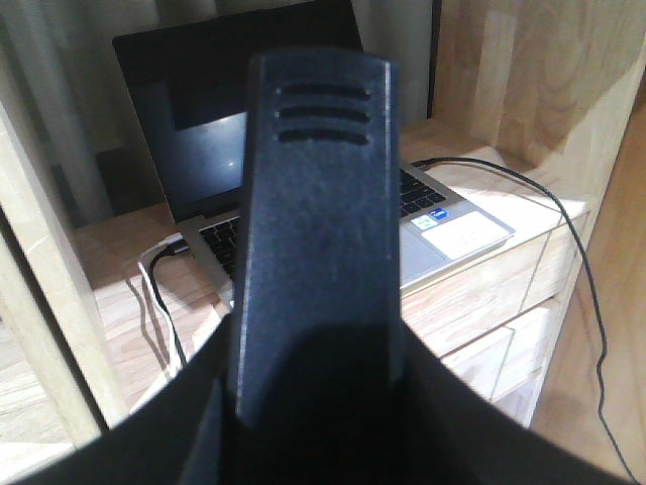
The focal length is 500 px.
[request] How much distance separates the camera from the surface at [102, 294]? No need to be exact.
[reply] 20 in
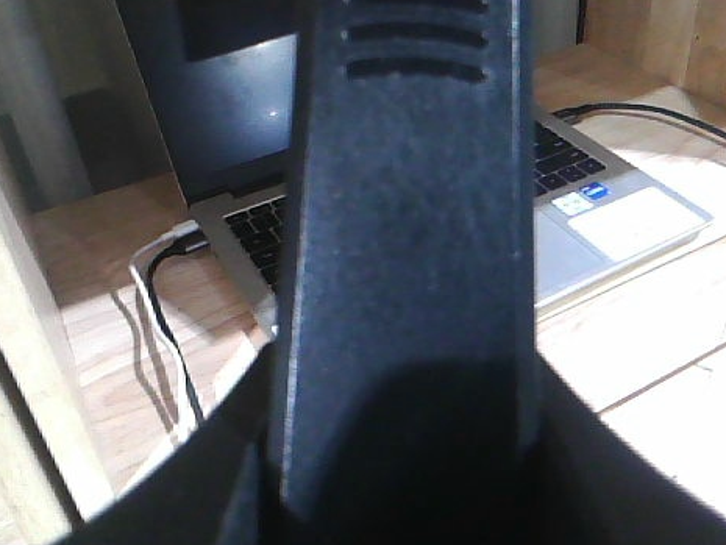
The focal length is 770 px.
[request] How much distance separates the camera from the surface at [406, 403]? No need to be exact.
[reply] 4 in
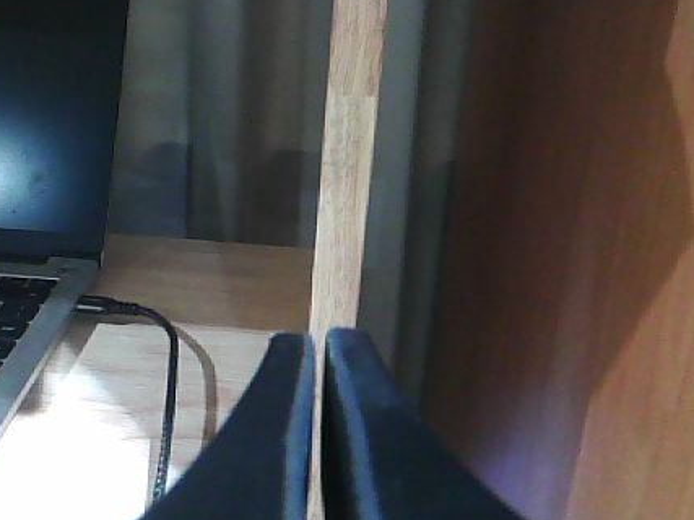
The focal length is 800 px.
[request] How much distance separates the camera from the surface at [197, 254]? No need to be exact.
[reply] 24 in
